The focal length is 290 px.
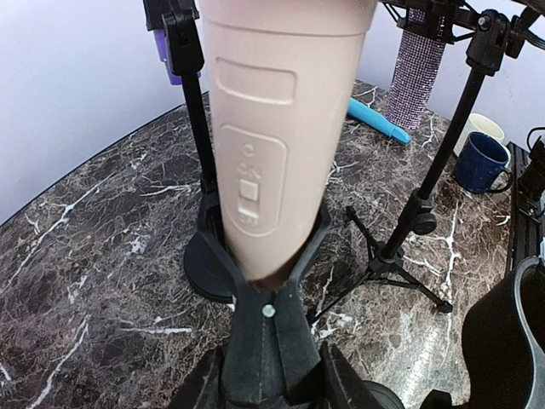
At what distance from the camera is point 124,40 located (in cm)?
44.6

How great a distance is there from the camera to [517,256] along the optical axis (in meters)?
0.354

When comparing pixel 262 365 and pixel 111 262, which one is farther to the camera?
pixel 111 262

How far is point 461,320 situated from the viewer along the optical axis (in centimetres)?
29.5

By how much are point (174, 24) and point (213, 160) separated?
0.113 metres

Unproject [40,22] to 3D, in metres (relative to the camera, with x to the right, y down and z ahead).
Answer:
(-0.356, -0.290, 0.301)

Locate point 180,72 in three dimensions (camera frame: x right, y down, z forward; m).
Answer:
(-0.053, -0.082, 0.164)

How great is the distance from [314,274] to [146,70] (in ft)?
1.652

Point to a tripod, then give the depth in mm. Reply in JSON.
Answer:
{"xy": [394, 244], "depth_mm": 264}

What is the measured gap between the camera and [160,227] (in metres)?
0.388

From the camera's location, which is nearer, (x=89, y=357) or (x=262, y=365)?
(x=262, y=365)

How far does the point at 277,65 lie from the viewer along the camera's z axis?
0.202 ft

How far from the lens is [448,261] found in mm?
356

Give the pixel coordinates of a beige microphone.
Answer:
[277,128]

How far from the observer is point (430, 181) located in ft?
0.666

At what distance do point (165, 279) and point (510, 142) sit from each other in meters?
0.875

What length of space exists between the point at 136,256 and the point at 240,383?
0.325 metres

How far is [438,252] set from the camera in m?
0.365

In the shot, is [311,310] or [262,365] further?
[311,310]
